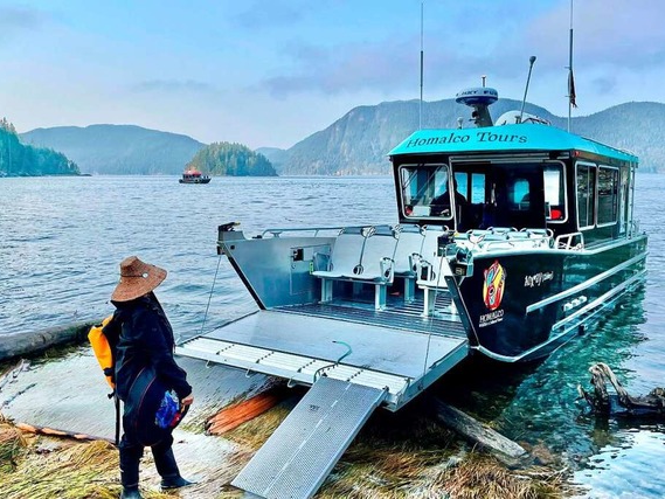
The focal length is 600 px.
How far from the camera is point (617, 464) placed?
6.29 meters

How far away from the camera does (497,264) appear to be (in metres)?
6.85

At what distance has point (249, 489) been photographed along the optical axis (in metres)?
4.89

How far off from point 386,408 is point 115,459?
8.19ft

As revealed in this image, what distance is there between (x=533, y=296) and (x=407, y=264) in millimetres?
1810

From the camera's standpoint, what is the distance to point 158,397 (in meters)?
4.24

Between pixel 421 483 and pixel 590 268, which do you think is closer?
pixel 421 483

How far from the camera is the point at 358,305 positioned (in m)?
8.76

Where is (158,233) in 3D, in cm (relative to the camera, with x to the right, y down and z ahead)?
(-922, -87, 3199)

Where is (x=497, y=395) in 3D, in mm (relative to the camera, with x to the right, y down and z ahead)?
(2199, 1949, 8053)

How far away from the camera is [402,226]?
895 cm

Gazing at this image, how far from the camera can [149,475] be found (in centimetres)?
522

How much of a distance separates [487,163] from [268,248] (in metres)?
3.97

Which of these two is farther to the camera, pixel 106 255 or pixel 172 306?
pixel 106 255

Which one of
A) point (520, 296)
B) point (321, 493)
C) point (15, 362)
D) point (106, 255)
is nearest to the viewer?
point (321, 493)

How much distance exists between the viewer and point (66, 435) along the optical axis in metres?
6.24

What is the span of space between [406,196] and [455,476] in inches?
235

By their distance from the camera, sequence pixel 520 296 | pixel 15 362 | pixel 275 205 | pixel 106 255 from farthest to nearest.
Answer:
1. pixel 275 205
2. pixel 106 255
3. pixel 15 362
4. pixel 520 296

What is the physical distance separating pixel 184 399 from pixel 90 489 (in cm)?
112

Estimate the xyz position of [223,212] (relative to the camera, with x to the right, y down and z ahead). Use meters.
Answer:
(-8.73, -3.00, 48.51)

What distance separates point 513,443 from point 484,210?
4781 millimetres

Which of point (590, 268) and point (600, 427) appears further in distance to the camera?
point (590, 268)

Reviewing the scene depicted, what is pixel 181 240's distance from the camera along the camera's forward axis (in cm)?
2871
